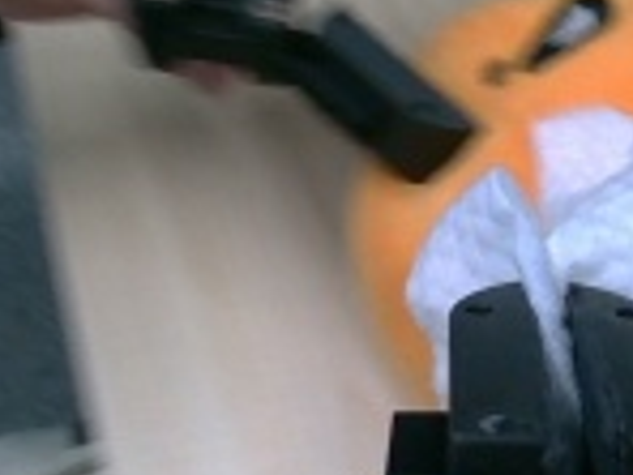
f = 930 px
What is the Euclidean distance between the spot at 365,434 and the spot at 220,104?
a. 10.2 cm
b. 15.3 cm
b.
camera distance: the spot at 365,434 less than the spot at 228,250?
a. No
b. Yes
b.
Tell me how much more distant the spot at 14,344 is than the spot at 618,220.
a. 67.0 cm
b. 111.7 cm
b.
Range to the spot at 622,156?
a. 15.3 cm
b. 28.7 cm
a.
Work out how far the spot at 198,280 is from the camera's viewpoint.
a. 14.4 cm
b. 29.6 cm
b.
i need the depth for the spot at 220,104
a. 88.6 cm
b. 55.7 cm
c. 35.0 cm
c.
distance from the spot at 622,156 to the spot at 618,220?
a. 3.5 cm
b. 2.2 cm
a.
